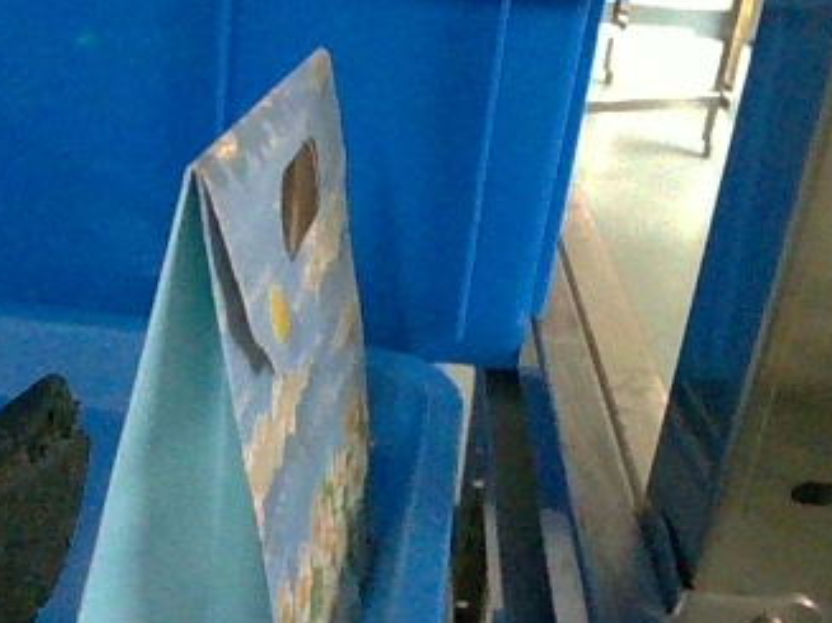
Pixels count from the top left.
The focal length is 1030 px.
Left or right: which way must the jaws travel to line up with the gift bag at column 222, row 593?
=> left
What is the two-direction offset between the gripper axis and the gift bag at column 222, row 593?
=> left by 4.7 centimetres, down by 9.8 centimetres
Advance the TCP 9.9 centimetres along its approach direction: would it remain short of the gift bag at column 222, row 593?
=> nope
